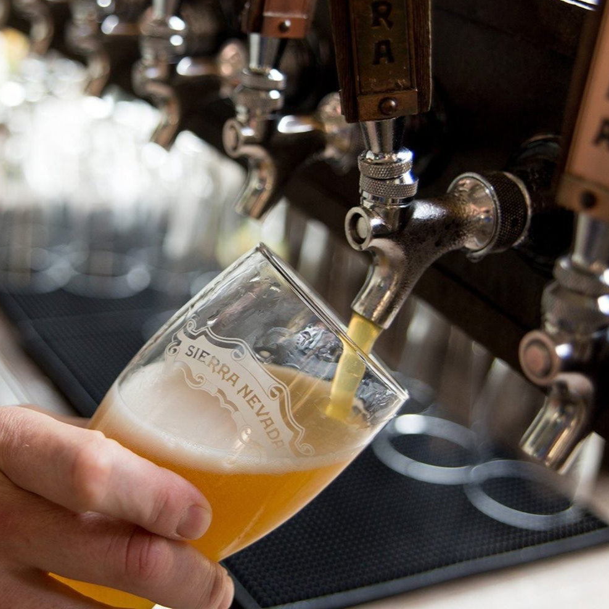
Depth ordering question: point x=508, y=327 in front of point x=286, y=394 relative to the camera? no
Depth ordering question: point x=203, y=338 in front of point x=588, y=235 relative to the camera? no
Give me the depth of the chrome tap spout located at x=432, y=236. Report lengths in centimetres. 55.9 centimeters
